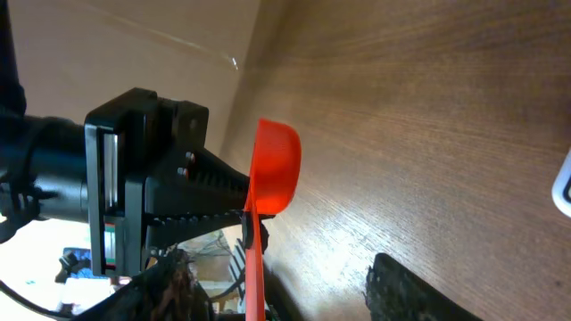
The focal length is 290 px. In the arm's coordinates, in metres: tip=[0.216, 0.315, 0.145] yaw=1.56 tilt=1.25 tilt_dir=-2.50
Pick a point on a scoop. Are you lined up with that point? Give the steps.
Scoop: pixel (277, 159)
Spot straight below the gripper: (524, 279)
Offset right in the image: about -0.040 m
Offset up in the image: about 0.059 m
Image right, in the arm's axes = (cos(yaw), sin(yaw)) = (cos(1.56), sin(1.56)) = (0.011, 1.000)
Image up, in the arm's axes = (-sin(yaw), cos(yaw)) = (-1.000, 0.011)
Move = offset right * image right + offset up * image up = -0.040 * (0.011, 1.000) + 0.059 * (-1.000, 0.011) = (-0.059, -0.039) m
Target = tip + move = (0.216, 0.315) + (-0.059, -0.039) = (0.157, 0.276) m
Length of the move = sqrt((-0.059)^2 + (-0.039)^2) = 0.071 m
Lined up (within 0.02 m)? 0.071 >= 0.02, so no
